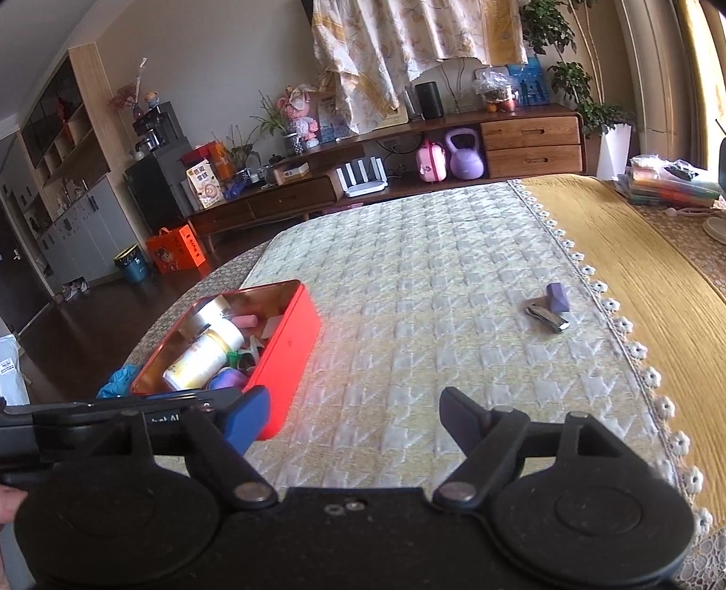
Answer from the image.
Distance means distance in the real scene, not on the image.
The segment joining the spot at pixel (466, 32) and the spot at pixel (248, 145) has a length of 156.2 centimetres.
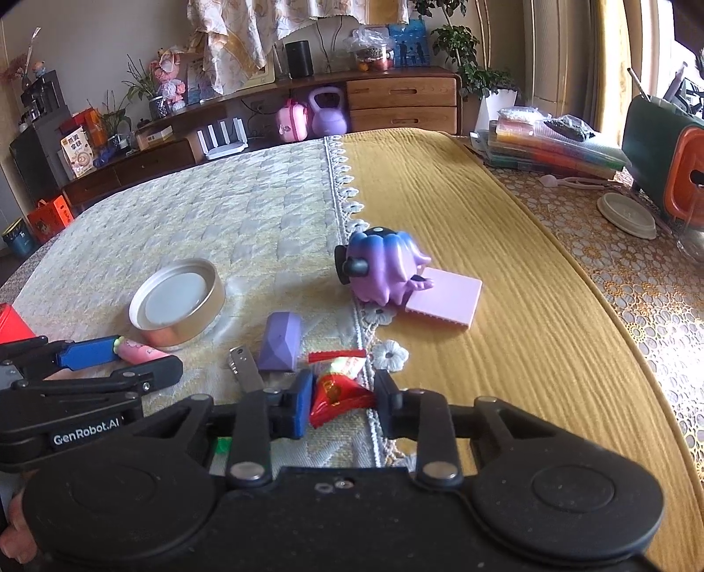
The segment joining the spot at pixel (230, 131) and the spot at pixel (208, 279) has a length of 168.3 centimetres.
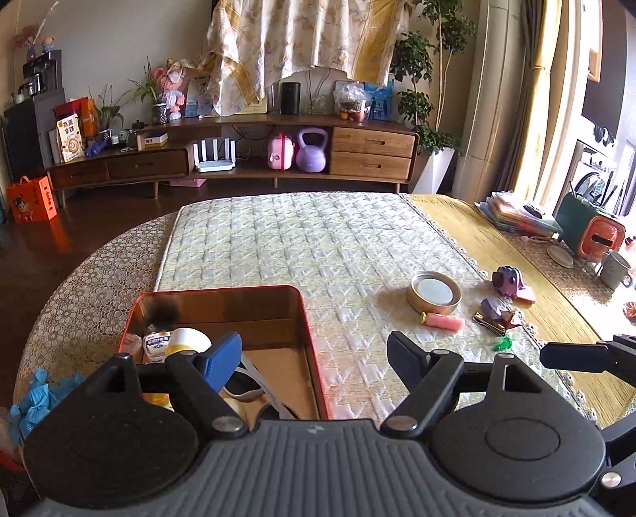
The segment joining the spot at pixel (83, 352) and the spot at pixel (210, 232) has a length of 29.6 centimetres.
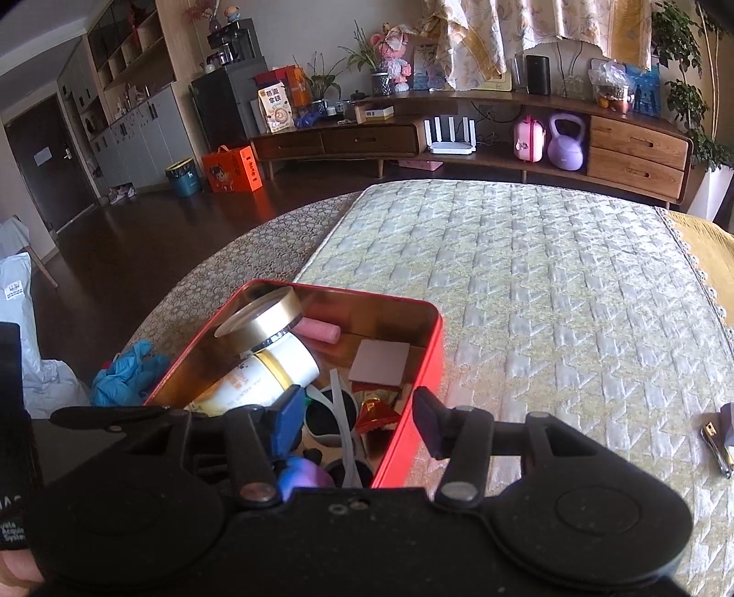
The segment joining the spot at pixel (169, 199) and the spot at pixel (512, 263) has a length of 304.8 centimetres.
